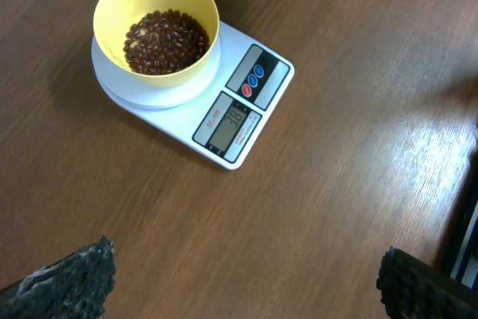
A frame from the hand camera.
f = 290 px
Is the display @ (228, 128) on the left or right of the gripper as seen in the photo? left
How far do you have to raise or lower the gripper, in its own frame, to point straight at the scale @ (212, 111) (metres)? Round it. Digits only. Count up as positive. -0.02
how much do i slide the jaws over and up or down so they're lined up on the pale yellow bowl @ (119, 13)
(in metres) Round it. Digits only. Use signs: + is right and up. [-0.14, 0.08]
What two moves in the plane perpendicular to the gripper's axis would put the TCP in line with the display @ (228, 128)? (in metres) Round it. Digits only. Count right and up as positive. [-0.03, -0.04]
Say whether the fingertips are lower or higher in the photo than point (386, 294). higher
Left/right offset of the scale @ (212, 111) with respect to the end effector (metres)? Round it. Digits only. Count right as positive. -0.04
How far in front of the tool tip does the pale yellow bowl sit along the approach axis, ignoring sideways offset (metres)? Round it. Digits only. 0.26
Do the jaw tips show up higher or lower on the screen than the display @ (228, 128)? lower
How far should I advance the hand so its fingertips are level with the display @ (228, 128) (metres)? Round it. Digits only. 0.24
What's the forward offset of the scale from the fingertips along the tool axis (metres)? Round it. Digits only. 0.25
